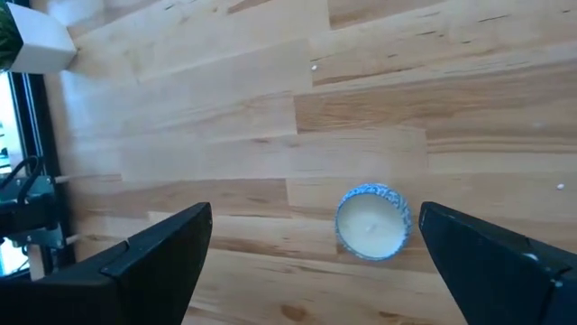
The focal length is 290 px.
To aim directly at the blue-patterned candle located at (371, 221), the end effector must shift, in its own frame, down.
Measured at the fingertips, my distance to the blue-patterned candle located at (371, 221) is 15.1 cm.
